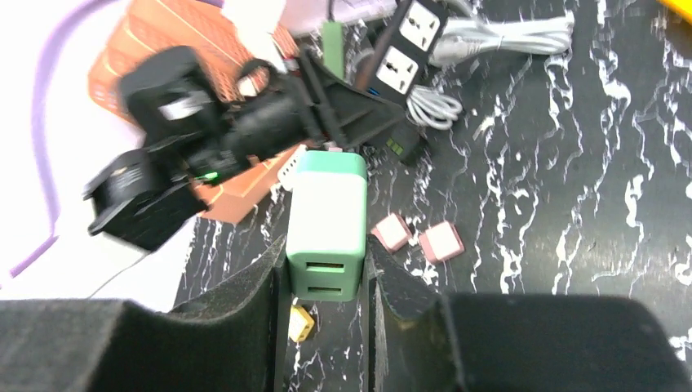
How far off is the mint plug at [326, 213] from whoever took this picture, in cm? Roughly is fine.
It's about 12 centimetres away.
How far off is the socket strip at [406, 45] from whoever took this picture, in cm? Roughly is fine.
It's about 43 centimetres away.
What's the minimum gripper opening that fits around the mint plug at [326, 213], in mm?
Best guess: 27 millimetres.
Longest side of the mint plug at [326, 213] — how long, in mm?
58 millimetres.
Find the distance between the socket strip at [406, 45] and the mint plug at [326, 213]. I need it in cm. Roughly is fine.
Looks like 36 centimetres.
